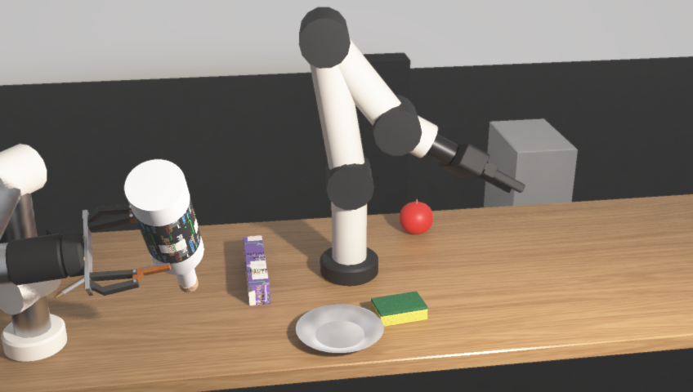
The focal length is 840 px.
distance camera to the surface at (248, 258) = 5 feet
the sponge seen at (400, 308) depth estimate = 5 feet
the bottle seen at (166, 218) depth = 4 feet
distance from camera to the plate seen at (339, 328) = 5 feet
